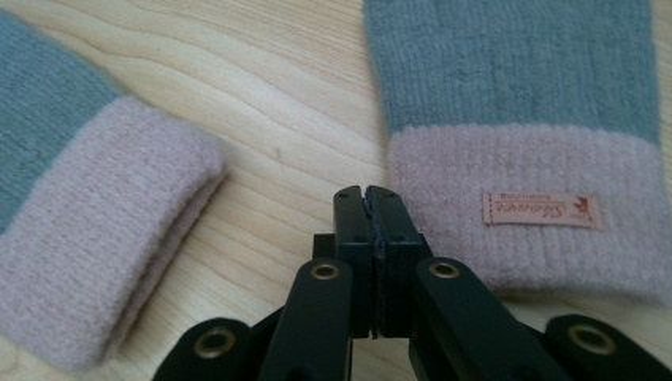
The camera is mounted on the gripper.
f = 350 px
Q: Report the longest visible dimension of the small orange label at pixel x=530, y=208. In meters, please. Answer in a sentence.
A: The longest visible dimension of the small orange label at pixel x=530, y=208 is 0.037 m.
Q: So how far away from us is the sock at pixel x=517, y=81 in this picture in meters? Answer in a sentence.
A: The sock at pixel x=517, y=81 appears at a camera distance of 0.128 m.
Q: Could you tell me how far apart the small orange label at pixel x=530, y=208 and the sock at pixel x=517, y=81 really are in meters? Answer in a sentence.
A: The actual distance between the small orange label at pixel x=530, y=208 and the sock at pixel x=517, y=81 is close to 0.049 m.
